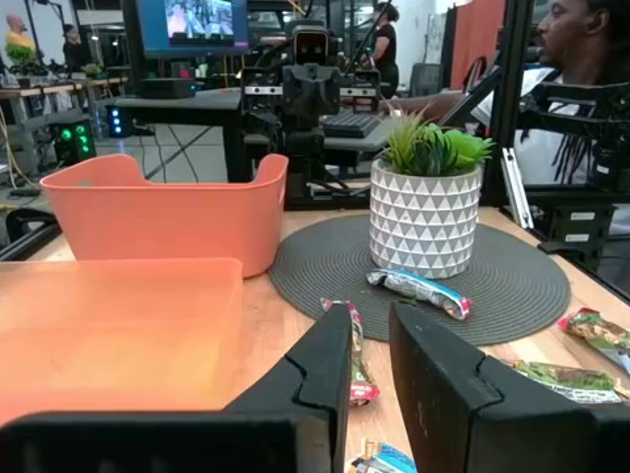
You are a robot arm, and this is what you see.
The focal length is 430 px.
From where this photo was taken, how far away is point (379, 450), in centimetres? 25.7 cm.
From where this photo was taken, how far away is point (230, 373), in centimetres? 35.1 cm.
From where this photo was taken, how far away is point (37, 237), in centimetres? 60.7 cm.
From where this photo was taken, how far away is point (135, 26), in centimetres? 110.1 cm.
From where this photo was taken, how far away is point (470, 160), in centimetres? 48.5 cm.
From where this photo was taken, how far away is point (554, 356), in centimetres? 36.9 cm.
